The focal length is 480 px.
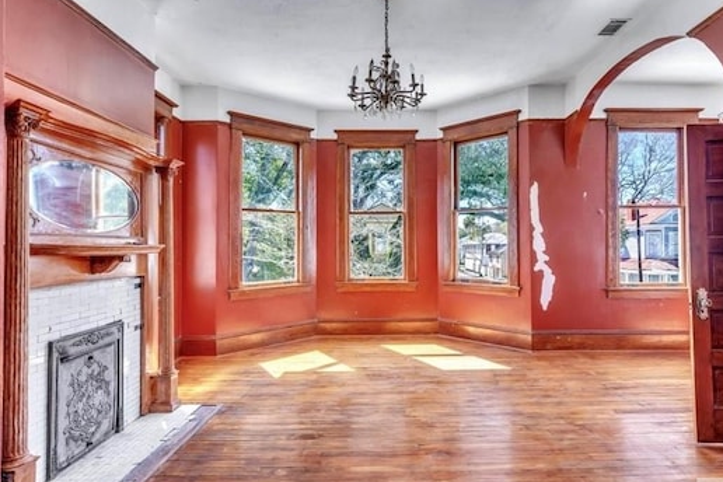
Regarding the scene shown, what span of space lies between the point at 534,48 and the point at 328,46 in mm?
1823

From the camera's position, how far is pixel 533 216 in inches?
204

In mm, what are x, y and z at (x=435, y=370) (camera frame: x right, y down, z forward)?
(700, 1221, 4493)

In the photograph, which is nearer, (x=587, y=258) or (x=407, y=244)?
(x=587, y=258)

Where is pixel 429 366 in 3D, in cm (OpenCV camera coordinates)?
(67, 122, 466)

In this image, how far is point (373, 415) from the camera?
133 inches

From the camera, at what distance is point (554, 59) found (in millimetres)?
4425

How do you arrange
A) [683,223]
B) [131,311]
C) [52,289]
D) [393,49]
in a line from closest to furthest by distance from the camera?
[52,289], [131,311], [393,49], [683,223]

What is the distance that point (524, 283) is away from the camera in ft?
17.2

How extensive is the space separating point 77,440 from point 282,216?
3517mm

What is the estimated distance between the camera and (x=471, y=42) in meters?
4.07

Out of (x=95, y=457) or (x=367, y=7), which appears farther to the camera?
(x=367, y=7)

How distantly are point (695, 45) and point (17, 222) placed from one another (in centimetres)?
504

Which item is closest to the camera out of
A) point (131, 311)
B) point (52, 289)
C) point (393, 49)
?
point (52, 289)

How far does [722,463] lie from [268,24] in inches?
163

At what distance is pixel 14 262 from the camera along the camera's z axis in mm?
2176

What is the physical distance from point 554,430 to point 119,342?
9.30ft

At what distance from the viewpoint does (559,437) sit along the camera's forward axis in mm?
2901

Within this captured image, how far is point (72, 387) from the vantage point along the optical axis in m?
2.73

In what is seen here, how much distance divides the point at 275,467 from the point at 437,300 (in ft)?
12.6

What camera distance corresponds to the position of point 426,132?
6143mm

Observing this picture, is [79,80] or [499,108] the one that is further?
[499,108]

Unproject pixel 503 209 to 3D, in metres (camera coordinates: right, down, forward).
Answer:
(1.67, -0.37, 5.52)
